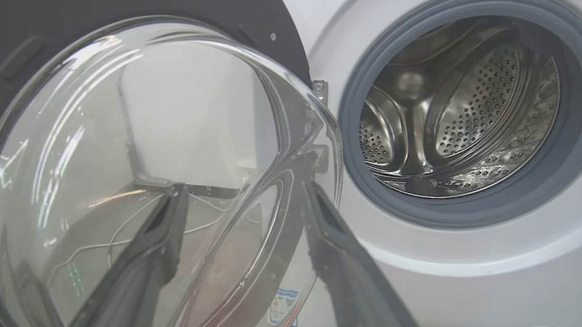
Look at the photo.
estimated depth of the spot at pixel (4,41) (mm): 138
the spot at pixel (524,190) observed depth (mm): 496
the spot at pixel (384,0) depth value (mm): 419
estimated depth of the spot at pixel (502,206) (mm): 501
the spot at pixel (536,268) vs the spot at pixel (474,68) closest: spot at pixel (536,268)
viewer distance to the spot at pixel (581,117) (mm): 442
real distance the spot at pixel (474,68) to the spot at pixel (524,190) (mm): 398
